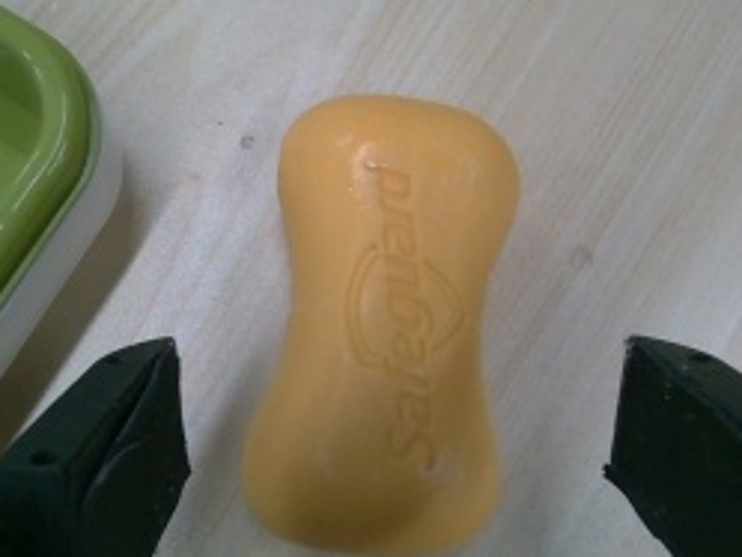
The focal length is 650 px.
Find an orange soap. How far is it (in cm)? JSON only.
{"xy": [371, 451], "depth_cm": 11.6}
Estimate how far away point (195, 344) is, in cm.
14.7
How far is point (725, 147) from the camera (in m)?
0.166
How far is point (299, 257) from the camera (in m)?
0.127
